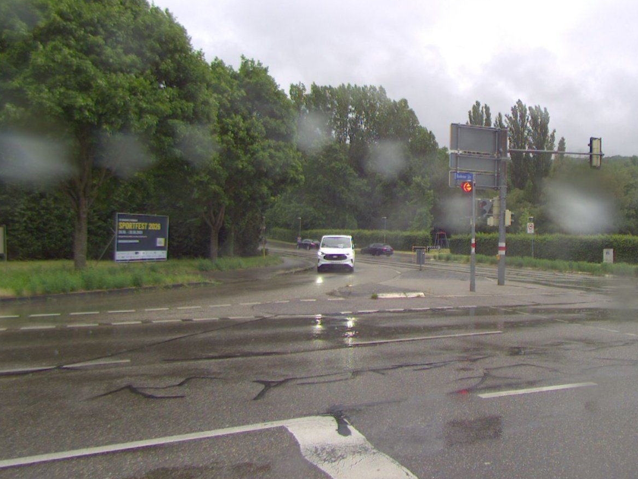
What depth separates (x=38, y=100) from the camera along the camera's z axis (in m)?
18.9

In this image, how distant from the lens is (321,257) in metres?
29.5

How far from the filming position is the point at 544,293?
15593 millimetres

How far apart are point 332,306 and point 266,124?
20.1 meters

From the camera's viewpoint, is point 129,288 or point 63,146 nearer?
point 129,288

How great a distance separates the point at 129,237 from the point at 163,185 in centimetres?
316

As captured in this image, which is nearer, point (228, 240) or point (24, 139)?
point (24, 139)

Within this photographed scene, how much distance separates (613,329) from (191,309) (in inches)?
333

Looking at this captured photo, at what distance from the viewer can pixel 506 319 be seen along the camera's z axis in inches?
802

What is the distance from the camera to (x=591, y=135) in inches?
867

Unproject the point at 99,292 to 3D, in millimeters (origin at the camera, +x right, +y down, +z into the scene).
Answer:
(-6142, 1446, 16554)

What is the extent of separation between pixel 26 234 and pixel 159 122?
22.1 metres

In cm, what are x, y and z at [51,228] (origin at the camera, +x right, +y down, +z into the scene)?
(-1810, -71, 4052)

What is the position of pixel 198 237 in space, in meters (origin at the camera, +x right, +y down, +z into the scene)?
(-9.76, -0.13, 46.98)

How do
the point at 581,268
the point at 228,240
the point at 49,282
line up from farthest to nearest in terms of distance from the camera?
the point at 228,240, the point at 581,268, the point at 49,282

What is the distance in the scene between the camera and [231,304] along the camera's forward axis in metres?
12.7

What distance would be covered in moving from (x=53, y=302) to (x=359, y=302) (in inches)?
328

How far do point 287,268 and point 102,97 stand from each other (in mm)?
11132

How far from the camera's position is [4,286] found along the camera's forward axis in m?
14.8

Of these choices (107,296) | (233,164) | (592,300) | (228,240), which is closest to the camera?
(592,300)

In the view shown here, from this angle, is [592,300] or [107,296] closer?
[592,300]

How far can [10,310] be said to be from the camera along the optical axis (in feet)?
49.1

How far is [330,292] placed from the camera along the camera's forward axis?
15.0 meters
